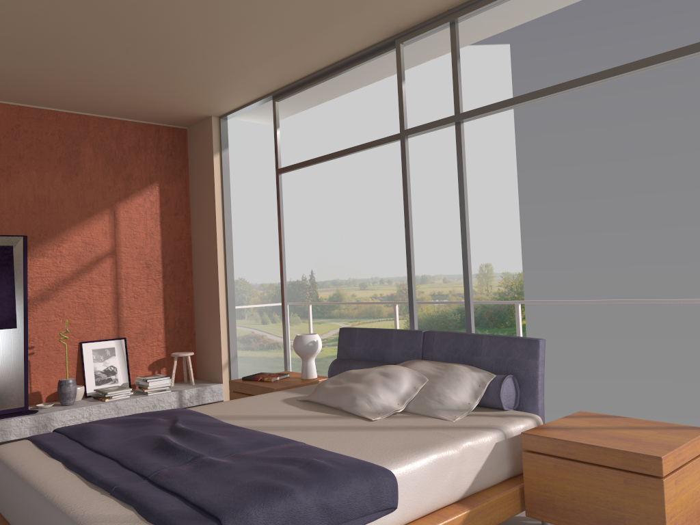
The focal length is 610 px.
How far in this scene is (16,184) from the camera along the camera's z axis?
578 centimetres

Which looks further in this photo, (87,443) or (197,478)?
(87,443)

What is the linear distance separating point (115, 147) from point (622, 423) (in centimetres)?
555

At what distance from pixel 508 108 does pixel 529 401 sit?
6.14 ft

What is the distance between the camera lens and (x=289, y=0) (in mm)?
3971

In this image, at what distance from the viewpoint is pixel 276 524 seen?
1.98 m

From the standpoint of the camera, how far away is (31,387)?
577 centimetres

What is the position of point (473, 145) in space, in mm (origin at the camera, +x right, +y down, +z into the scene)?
(4851, -4582, 23833)

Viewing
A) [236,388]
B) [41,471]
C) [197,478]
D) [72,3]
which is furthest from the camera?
[236,388]

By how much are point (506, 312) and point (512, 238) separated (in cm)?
290

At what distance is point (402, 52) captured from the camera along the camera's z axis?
4.61 metres

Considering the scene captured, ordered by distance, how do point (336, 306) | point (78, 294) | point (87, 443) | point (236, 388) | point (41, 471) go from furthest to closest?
point (336, 306)
point (78, 294)
point (236, 388)
point (87, 443)
point (41, 471)

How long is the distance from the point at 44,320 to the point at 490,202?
2003 cm

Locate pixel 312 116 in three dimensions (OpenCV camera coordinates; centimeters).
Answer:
(-148, -569, 2364)

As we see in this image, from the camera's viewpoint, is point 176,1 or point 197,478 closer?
point 197,478

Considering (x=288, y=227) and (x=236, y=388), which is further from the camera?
(x=288, y=227)

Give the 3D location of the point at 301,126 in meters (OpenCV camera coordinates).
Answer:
(-1.90, -5.29, 23.62)

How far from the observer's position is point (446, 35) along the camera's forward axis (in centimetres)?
469

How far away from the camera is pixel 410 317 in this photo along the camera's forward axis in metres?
4.56

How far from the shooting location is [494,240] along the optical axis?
23.7m

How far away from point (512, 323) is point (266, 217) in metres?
10.4

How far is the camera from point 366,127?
23707mm

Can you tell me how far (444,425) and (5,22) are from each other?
3858mm
